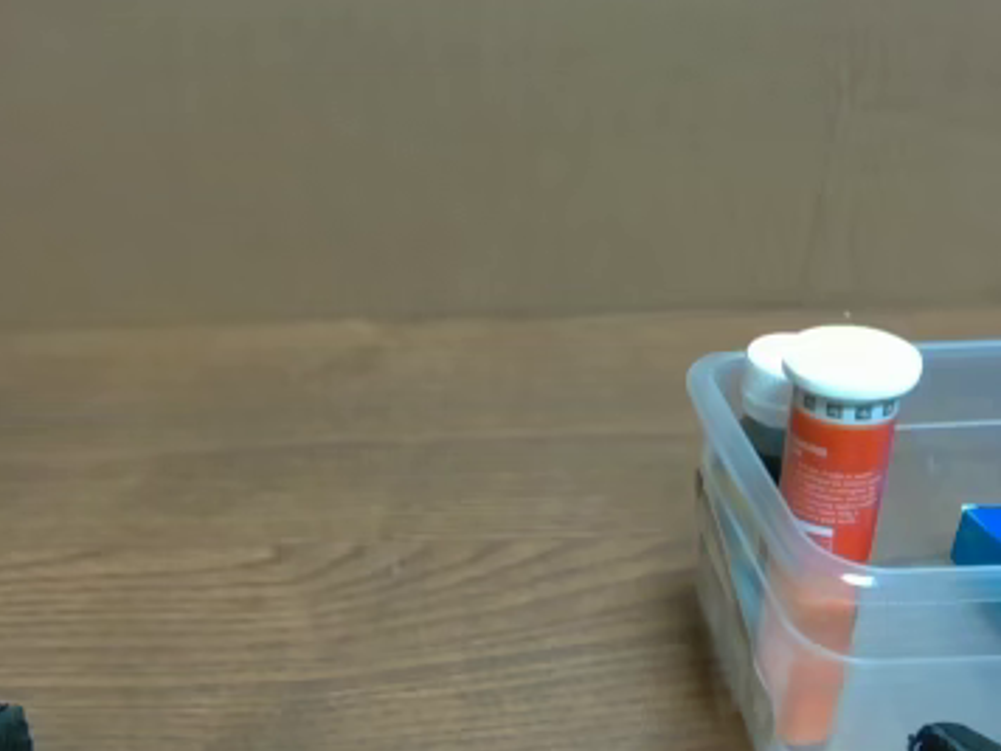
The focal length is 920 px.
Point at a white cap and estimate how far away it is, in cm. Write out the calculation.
Location: (859, 364)
Edges: (785, 364), (920, 364)
Size in the image = 920 − 785 = 135 px
Actual size ≈ 3.4 cm
Distance = focal length × actual size ÷ size in the image = 920 × 3.4 ÷ 135 = 23.2 cm
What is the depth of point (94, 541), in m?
0.409
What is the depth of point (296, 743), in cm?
30.8
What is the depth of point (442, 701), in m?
0.323
